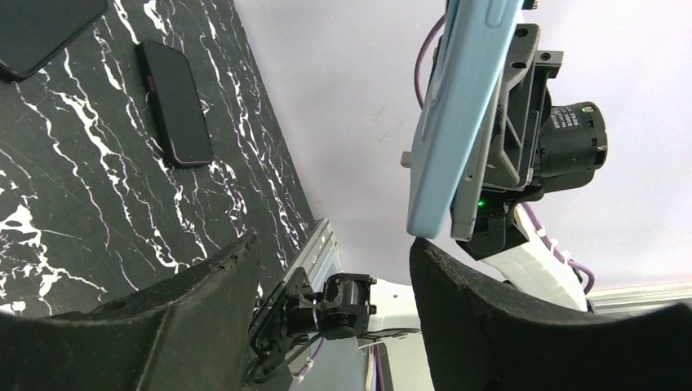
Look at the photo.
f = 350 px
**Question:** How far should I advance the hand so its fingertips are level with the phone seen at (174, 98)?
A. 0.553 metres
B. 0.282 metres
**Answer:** B. 0.282 metres

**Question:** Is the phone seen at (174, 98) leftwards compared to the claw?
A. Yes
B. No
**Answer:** A. Yes

